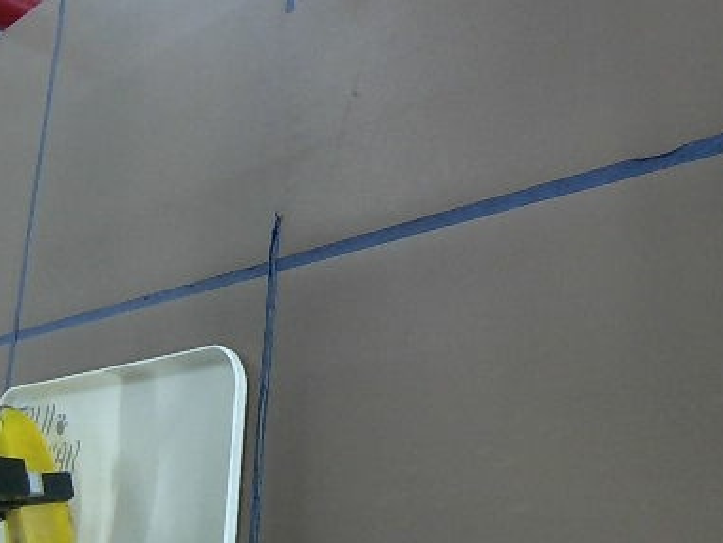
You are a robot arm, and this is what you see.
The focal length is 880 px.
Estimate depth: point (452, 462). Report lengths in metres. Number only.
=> 0.477
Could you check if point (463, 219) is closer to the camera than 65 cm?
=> yes
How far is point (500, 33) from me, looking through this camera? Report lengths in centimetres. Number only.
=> 52.7
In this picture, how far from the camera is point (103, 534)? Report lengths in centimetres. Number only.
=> 71.1
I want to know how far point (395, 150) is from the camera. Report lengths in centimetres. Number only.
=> 57.1
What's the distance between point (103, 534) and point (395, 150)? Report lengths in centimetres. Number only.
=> 39.0
